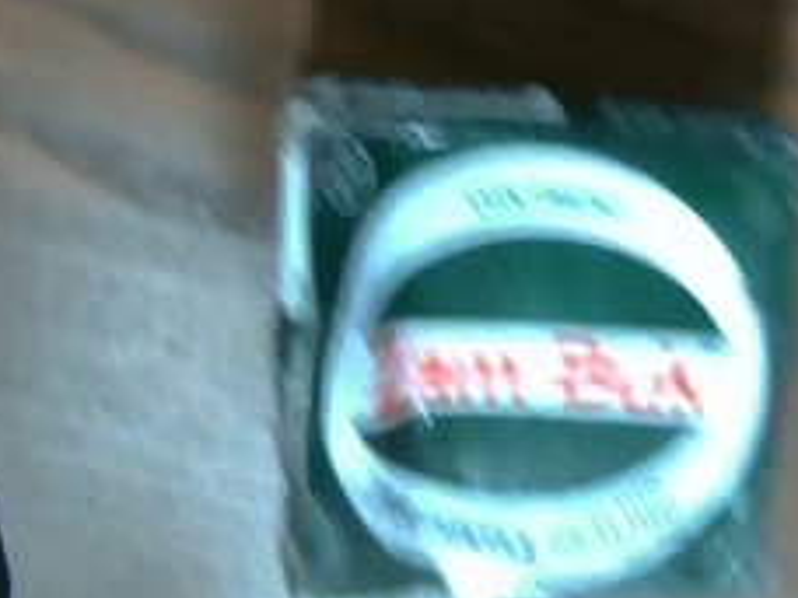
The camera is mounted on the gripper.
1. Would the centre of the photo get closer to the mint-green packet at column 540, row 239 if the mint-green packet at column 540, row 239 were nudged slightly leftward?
Yes.
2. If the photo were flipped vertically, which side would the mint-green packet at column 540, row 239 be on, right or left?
Right.
